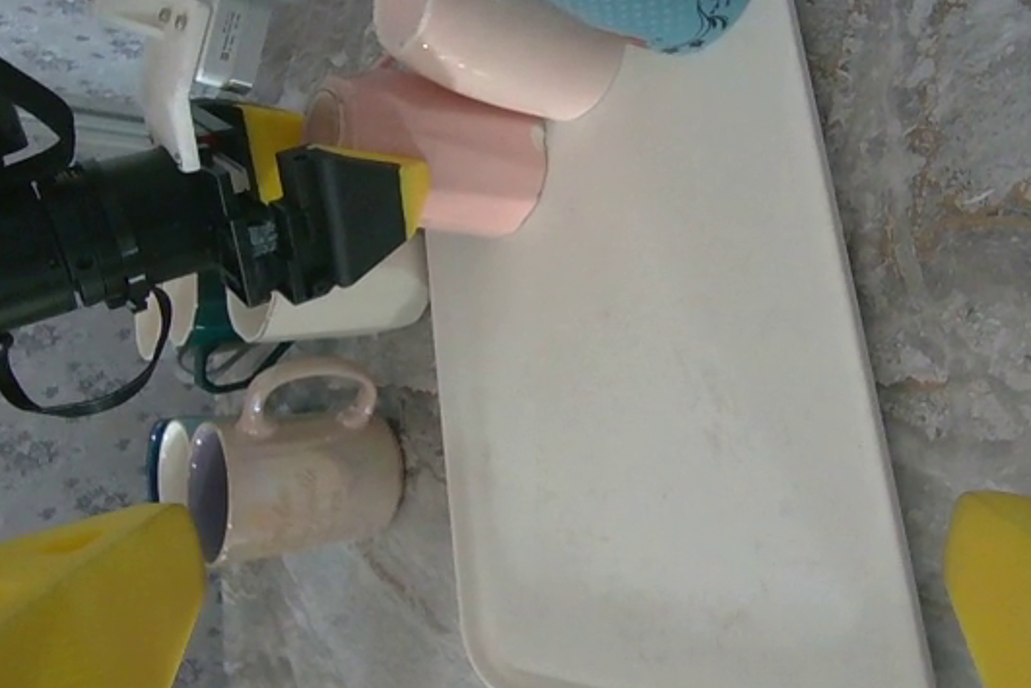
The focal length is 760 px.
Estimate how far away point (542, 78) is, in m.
0.36
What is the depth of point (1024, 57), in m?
0.24
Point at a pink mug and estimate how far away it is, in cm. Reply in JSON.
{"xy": [482, 150], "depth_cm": 39.4}
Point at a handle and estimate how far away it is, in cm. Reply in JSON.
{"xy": [354, 416], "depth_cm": 50.3}
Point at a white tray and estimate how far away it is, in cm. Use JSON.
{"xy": [676, 510], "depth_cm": 33.5}
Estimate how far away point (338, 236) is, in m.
0.32
